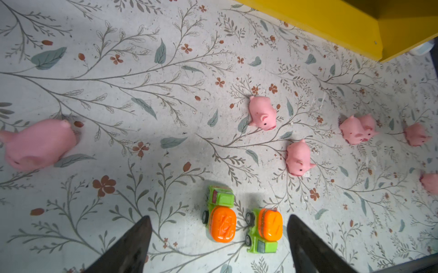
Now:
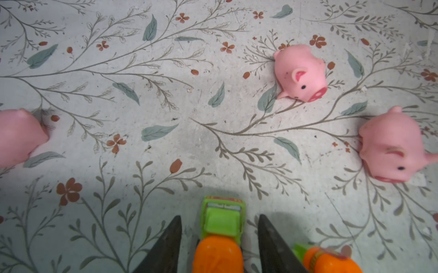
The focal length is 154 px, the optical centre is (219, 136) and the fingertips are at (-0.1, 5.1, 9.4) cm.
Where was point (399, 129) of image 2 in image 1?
[302, 151]
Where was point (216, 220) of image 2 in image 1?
[224, 199]
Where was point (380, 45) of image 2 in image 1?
[302, 97]
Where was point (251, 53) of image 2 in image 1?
[235, 89]
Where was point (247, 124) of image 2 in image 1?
[231, 140]
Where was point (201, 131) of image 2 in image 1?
[203, 143]
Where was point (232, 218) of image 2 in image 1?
[229, 197]
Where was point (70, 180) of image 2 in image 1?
[104, 177]
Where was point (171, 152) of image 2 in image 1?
[183, 156]
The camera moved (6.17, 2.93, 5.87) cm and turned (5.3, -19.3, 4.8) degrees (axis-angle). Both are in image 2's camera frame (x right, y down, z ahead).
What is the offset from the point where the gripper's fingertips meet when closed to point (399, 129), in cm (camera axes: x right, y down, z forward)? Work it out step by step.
In image 1: (302, 151)
Lens distortion: small, but non-square pixels can throw off triangulation
Depth ≈ 10.4 cm
Right of the camera = (x − centre x) × depth / focal length = (399 − 219) × 10.4 / 154 = 12.2 cm
Down from the camera = (y − centre y) × depth / focal length = (129 − 136) × 10.4 / 154 = -0.5 cm
Offset = (right, down, depth) − fingertips = (12.2, -0.5, 10.4) − (-0.1, 5.1, 9.4) = (12.3, -5.6, 1.0) cm
Between the fingers? no
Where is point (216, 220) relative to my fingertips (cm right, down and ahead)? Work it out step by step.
In image 1: (224, 199)
Lens distortion: small
Without the rotation = (224, 199) rotated by (-5.3, 19.3, -4.8) degrees = (287, 219)
Disparity in x = 287 − 216 = 71 px
Pixels from centre = 287 − 219 = 68 px
Depth = (focal length × move right − pixels from centre × move ahead) / disparity = (154 × 6.17 − 68 × 5.87) / 71 = (950.18 − 399.16) / 71 = 551.02 / 71 = 7.8 cm
Right of the camera ≈ -0.1 cm
Down from the camera ≈ 4.0 cm
Offset = (right, down, depth) − fingertips = (-0.1, 4.0, 7.8) − (-0.1, 5.1, 9.4) = (0.0, -1.1, -1.6) cm
Between the fingers? maybe
